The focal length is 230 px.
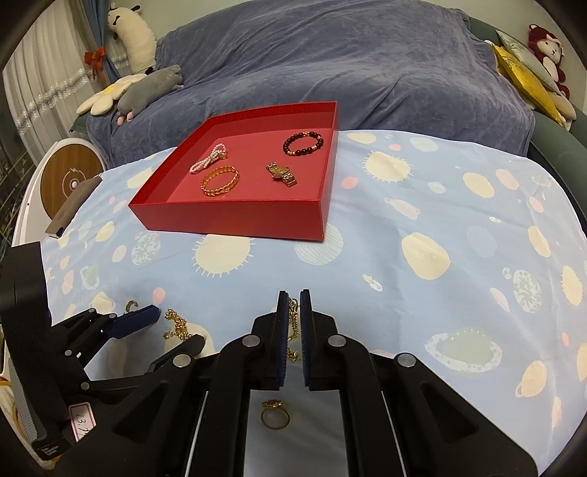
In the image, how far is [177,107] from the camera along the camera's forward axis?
2.487 feet

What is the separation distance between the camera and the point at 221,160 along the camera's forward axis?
33.8 cm

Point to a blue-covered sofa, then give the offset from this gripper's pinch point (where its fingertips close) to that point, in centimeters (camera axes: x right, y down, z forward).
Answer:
[330,66], offset (14.5, -71.2, 56.5)

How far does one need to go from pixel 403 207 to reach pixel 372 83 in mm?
640

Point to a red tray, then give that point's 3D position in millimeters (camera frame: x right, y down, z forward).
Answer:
[235, 217], at (-54, -20, 203)

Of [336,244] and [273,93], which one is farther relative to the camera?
[273,93]

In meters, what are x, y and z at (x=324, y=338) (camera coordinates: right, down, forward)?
(0.012, 0.038, 0.079)

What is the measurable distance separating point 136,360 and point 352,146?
37.6cm

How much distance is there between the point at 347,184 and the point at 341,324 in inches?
6.17

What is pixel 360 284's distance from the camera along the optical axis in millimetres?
177

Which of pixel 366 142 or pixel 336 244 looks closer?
pixel 336 244

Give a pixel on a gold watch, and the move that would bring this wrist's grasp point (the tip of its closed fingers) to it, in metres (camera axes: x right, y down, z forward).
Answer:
[281, 173], offset (-0.015, -0.114, 0.134)

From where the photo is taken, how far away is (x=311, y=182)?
262 mm

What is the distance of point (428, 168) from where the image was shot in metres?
0.257

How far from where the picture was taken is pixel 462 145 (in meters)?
0.284

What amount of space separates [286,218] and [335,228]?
55mm

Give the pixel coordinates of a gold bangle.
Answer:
(219, 181)

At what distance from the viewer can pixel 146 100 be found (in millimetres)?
848

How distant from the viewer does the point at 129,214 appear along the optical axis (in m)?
0.298

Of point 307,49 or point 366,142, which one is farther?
point 307,49

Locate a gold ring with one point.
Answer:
(275,415)

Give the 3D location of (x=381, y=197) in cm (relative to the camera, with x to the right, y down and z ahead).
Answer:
(9.5, -4.4, 22.8)
